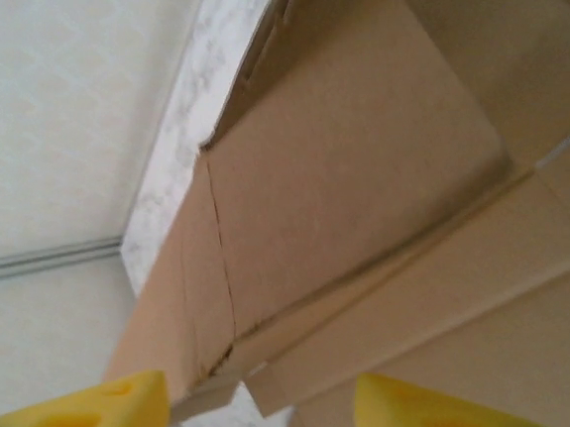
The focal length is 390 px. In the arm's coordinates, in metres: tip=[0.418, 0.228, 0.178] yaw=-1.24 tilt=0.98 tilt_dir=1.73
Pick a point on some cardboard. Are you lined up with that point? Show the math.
Cardboard: pixel (515, 245)
Spot straight below the gripper: (551, 262)
Offset right in the image: about -0.015 m
Offset up in the image: about 0.005 m
Image right, in the arm's axes = (cos(yaw), sin(yaw)) = (cos(-1.24), sin(-1.24)) = (0.325, -0.946)
Image up, in the arm's axes = (-sin(yaw), cos(yaw)) = (0.946, 0.325)
Move = offset right * image right + offset up * image up = -0.015 * (0.325, -0.946) + 0.005 * (0.946, 0.325) = (0.000, 0.016) m
Goal = tip + move = (0.418, 0.228) + (0.000, 0.016) = (0.418, 0.244) m
Distance to move = sqrt(0.000^2 + 0.016^2) = 0.016 m
Lined up (within 0.02 m)? 0.016 < 0.02, so yes
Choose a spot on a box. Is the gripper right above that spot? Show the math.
Box: pixel (508, 361)
Spot straight below the gripper: (551, 262)
Offset right in the image: about -0.008 m
Offset up in the image: about -0.057 m
Image right, in the arm's axes = (cos(yaw), sin(yaw)) = (cos(-1.24), sin(-1.24)) = (0.325, -0.946)
Image up, in the arm's axes = (-sin(yaw), cos(yaw)) = (0.946, 0.325)
Move = offset right * image right + offset up * image up = -0.008 * (0.325, -0.946) + (-0.057) * (0.946, 0.325) = (-0.057, -0.011) m
Goal = tip + move = (0.418, 0.228) + (-0.057, -0.011) = (0.361, 0.217) m
Distance to move = sqrt((-0.057)^2 + (-0.011)^2) = 0.058 m
Lined up (within 0.02 m)? 0.058 >= 0.02, so no
